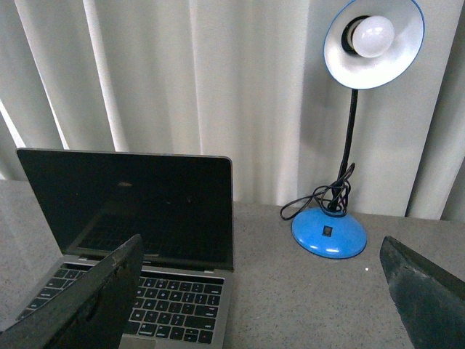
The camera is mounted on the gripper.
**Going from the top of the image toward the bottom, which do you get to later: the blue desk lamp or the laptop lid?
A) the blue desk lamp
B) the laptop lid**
B)

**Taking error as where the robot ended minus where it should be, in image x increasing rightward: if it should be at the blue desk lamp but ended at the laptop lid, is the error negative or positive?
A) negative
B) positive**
A)

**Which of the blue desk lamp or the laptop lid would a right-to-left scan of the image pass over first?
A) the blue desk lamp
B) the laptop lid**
A)

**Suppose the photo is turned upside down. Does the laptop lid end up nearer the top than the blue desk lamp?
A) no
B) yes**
B)

